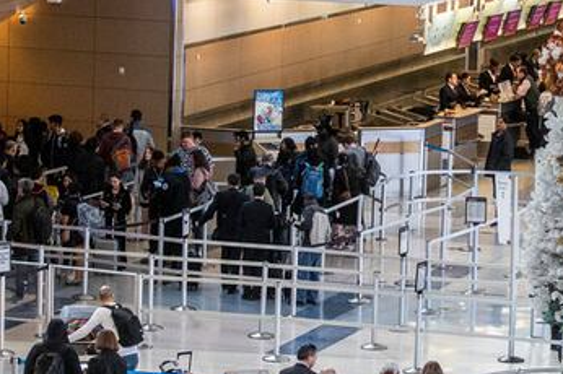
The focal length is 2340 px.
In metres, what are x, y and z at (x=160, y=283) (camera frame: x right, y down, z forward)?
(-1.34, 1.07, 26.01)

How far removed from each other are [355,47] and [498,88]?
491 centimetres

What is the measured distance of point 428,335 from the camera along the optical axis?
941 inches

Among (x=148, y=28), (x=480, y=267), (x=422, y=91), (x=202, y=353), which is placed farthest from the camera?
(x=422, y=91)

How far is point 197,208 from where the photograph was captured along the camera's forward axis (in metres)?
26.9

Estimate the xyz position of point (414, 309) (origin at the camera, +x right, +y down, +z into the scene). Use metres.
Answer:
(1.42, 1.32, 25.00)

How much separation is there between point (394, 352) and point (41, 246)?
385 cm

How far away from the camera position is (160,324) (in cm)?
2426

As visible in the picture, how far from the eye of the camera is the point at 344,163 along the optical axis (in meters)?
28.7

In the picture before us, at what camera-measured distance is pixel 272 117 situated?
107 ft

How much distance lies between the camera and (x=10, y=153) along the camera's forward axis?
29355 millimetres

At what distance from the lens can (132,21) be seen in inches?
1321

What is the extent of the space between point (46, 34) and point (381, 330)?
38.2 feet

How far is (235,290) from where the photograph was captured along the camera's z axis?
2612 centimetres

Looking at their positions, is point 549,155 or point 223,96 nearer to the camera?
point 549,155

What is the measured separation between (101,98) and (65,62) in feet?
2.53

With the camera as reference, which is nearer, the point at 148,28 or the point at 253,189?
the point at 253,189

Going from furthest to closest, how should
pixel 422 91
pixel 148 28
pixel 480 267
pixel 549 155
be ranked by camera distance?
pixel 422 91 → pixel 148 28 → pixel 480 267 → pixel 549 155

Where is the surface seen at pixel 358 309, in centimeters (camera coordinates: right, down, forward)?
(83, 133, 2524)

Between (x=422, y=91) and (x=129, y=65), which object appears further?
(x=422, y=91)

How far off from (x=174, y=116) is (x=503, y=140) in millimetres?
4733

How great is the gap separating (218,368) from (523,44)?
2681cm

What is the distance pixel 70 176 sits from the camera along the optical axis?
93.6ft
